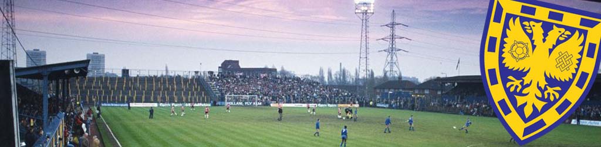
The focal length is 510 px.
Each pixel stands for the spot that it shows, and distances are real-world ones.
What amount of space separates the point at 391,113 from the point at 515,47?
6318 centimetres

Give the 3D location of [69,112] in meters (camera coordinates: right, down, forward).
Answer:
(-18.03, 3.00, 39.75)

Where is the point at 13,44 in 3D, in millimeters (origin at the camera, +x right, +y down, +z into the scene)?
(-29388, -2978, 52188)

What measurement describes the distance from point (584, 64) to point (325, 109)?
70.1 metres

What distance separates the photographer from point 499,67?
8.79 meters

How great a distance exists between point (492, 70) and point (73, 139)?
2055 centimetres

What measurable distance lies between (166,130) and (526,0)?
1334 inches

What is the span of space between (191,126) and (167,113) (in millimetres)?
20340

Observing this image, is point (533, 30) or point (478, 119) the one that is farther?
point (478, 119)

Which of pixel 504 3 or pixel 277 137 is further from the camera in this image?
pixel 277 137

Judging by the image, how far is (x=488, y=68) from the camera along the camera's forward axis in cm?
873

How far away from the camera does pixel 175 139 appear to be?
3341cm

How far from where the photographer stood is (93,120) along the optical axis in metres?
47.4

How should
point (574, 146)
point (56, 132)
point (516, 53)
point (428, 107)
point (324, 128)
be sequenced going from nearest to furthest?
point (516, 53), point (56, 132), point (574, 146), point (324, 128), point (428, 107)

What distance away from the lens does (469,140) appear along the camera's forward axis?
116 feet

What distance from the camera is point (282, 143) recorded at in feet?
104

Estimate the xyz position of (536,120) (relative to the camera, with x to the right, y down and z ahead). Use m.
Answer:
(4.17, 0.82, 8.99)

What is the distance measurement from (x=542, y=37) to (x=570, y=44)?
62 centimetres

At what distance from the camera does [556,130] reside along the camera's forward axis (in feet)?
142

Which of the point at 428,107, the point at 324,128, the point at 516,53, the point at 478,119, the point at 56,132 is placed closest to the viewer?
the point at 516,53

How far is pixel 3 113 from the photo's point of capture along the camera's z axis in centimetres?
462

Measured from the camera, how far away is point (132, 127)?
41.3m

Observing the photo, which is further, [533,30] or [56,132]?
[56,132]
